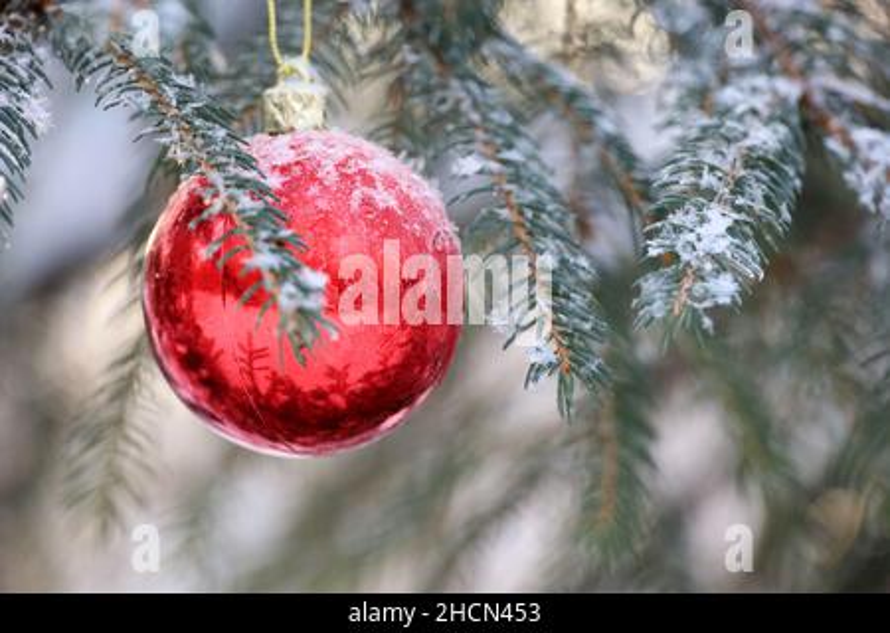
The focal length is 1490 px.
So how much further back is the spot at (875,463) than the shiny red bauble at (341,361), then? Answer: 8.4 centimeters.
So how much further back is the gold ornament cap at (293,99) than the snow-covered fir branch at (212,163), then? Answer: 5.0 centimeters.
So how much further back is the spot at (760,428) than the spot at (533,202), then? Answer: 7.9 centimeters.
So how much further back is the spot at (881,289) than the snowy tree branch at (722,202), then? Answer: 9.7 centimeters.
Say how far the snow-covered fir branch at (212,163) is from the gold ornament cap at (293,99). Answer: The distance is about 5.4 centimeters.
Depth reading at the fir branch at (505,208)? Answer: Approximately 33.8 centimeters.
